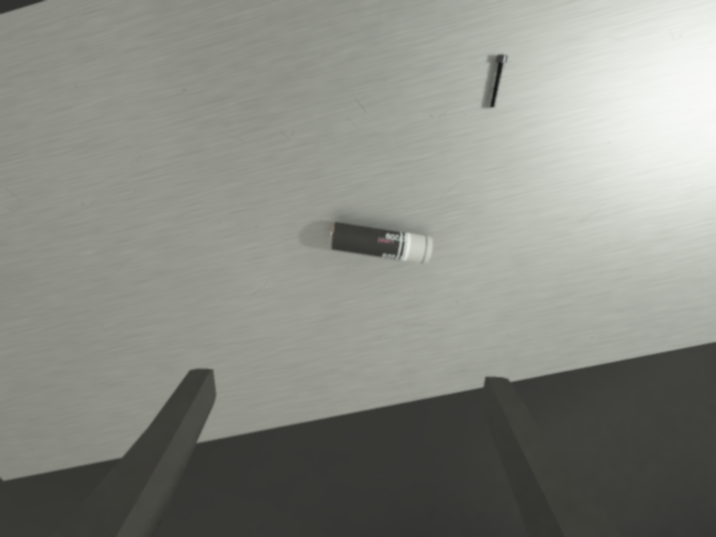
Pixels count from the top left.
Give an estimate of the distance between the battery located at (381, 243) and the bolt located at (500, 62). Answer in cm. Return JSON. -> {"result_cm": 9.6}
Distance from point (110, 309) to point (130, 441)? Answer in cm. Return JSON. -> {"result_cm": 9.6}
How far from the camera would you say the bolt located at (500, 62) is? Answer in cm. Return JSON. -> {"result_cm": 18.5}
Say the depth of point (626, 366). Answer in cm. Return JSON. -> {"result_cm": 25.4}
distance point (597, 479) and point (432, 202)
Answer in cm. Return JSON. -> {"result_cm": 23.3}
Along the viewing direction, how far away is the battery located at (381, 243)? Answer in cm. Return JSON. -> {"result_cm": 20.6}
